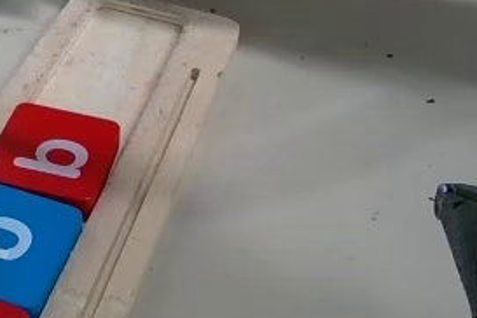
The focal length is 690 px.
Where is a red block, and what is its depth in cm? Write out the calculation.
Position in the image: (55, 154)
Edge pixels: (2, 131), (108, 173)
Size in pixels = √((108 - 2)² + (173 - 131)²) = 114 px
Physical size ≈ 3.2 cm
Distance from the camera = focal length × physical size / size in pixels = 690 × 3.2 / 114 = 19.4 cm
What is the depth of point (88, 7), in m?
0.247
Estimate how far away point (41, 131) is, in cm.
19.2
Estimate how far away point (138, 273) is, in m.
0.171
